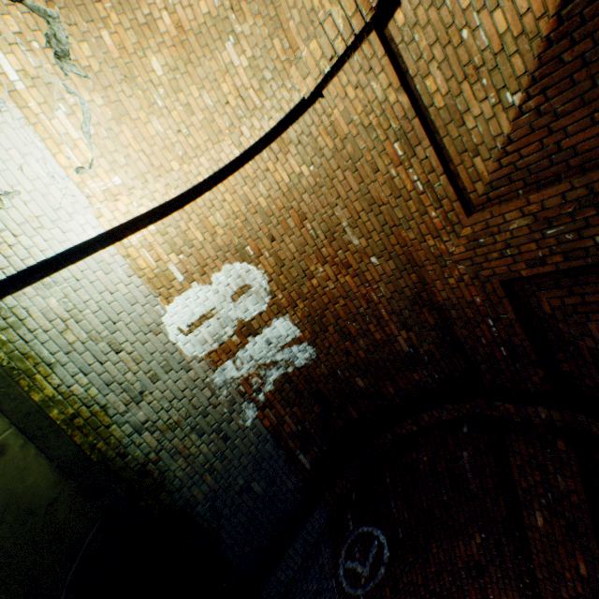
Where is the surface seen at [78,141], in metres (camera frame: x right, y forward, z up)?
(-2.65, 3.58, 1.89)

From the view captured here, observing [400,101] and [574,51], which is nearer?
[574,51]

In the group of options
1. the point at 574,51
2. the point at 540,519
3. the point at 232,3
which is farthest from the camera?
the point at 540,519

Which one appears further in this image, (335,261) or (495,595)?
(495,595)

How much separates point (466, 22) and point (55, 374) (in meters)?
4.98

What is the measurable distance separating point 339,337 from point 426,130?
299 cm

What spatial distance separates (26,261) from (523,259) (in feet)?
16.8

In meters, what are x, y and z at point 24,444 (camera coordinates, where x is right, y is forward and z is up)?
(-2.64, 2.88, -1.39)

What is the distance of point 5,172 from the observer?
3213mm

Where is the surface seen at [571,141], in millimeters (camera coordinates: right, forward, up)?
(2170, 2391, 1259)

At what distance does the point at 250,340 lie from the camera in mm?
4441

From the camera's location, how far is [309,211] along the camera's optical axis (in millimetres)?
4270

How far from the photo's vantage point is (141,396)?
3.65m

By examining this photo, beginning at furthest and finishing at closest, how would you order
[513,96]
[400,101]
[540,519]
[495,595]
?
1. [495,595]
2. [540,519]
3. [400,101]
4. [513,96]

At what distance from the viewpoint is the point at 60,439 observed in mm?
3109

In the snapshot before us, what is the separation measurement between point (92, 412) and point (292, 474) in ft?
9.41

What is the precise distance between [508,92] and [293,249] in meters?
2.87

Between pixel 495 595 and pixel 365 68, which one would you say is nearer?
pixel 365 68

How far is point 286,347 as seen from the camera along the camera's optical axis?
4668 mm

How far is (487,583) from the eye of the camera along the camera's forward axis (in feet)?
15.9

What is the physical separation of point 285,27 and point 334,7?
2.83 ft

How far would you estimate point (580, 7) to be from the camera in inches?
68.4

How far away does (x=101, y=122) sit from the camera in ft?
12.1
